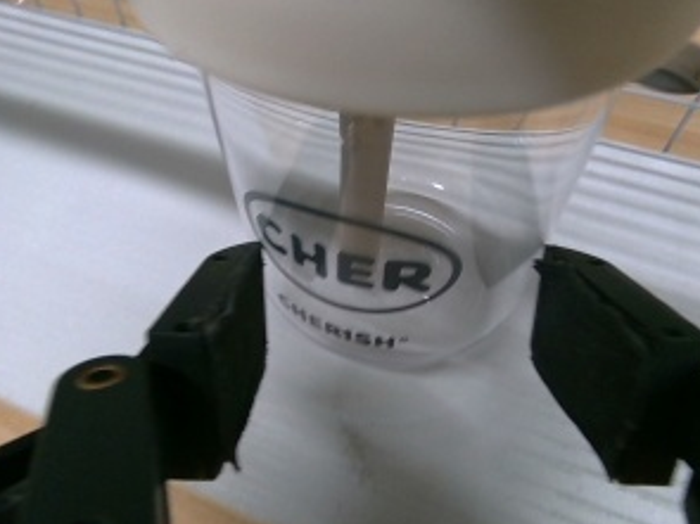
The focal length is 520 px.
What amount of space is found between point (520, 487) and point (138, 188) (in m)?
0.14

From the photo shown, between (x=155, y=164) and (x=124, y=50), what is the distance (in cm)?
7.6

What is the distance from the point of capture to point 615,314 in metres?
0.08

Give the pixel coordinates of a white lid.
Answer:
[425, 41]

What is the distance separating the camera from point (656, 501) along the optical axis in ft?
0.36

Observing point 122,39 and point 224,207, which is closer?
point 224,207

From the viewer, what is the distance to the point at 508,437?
0.12 meters

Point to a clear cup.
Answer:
[378,266]

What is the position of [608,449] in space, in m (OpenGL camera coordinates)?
(0.039, -0.028, -0.077)

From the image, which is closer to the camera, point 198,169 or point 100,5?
point 198,169

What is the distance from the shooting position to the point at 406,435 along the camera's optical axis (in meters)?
0.12

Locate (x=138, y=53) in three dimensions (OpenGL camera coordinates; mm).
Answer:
(-89, 88, -218)

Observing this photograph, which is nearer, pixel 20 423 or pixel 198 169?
pixel 20 423

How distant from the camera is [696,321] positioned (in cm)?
13.6

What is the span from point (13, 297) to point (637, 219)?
187 millimetres

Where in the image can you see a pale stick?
(366,169)

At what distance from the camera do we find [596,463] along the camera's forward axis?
0.379ft

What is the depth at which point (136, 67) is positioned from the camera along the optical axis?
0.695ft

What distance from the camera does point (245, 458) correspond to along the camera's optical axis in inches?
4.68

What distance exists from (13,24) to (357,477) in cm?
25.0
